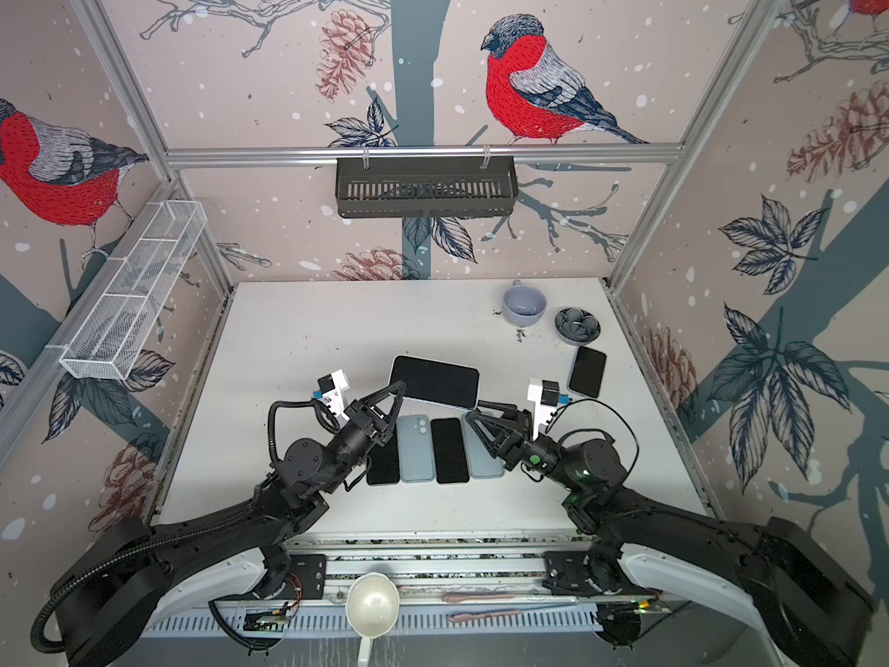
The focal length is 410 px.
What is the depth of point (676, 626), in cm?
69.9
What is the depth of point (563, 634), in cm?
69.3
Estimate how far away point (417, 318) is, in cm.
117.1
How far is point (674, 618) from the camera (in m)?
0.700
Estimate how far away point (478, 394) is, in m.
0.669
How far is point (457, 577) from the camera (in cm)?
75.4
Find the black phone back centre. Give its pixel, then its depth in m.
(451, 463), 0.884 m
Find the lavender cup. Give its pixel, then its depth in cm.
(524, 305), 114.6 cm
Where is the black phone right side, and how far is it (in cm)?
(587, 377), 101.7 cm
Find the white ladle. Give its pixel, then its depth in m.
(372, 599), 0.714 m
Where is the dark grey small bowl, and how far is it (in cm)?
(576, 325), 111.7 cm
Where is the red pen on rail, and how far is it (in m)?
(482, 615), 0.685 m
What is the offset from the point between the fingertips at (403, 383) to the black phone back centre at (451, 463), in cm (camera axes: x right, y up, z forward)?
10.6, -20.4, 19.6
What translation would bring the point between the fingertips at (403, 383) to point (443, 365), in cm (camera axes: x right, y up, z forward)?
7.0, 3.0, 1.1
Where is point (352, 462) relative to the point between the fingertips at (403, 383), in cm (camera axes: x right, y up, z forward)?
-8.0, -11.4, -5.5
